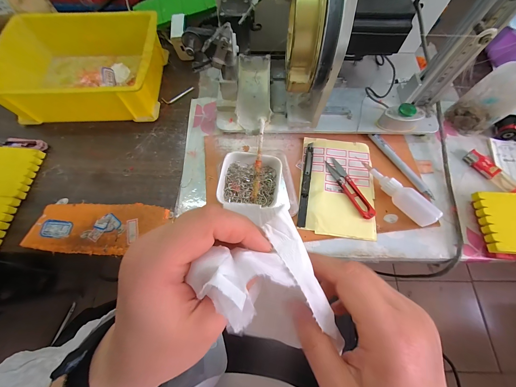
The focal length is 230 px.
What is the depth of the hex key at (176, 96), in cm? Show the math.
Edges: (161, 101), (194, 87)
True size across the line of sight ≈ 6.4 cm
Apparent size = √((194 - 161)² + (101 - 87)²) = 36 px
Distance = focal length × true size / apparent size = 230 × 6.4 / 36 = 40.9 cm
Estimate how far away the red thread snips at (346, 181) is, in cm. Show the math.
Edges: (326, 160), (370, 219)
True size across the line of sight ≈ 10.6 cm
Apparent size = √((370 - 326)² + (219 - 160)²) = 74 px
Distance = focal length × true size / apparent size = 230 × 10.6 / 74 = 32.9 cm
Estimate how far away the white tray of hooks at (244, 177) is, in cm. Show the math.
Edges: (216, 195), (288, 196)
True size across the line of sight ≈ 10.3 cm
Apparent size = √((288 - 216)² + (196 - 195)²) = 72 px
Distance = focal length × true size / apparent size = 230 × 10.3 / 72 = 32.9 cm
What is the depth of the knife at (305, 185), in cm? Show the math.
Edges: (310, 143), (301, 228)
True size across the line of sight ≈ 12.6 cm
Apparent size = √((310 - 301)² + (228 - 143)²) = 85 px
Distance = focal length × true size / apparent size = 230 × 12.6 / 85 = 34.1 cm
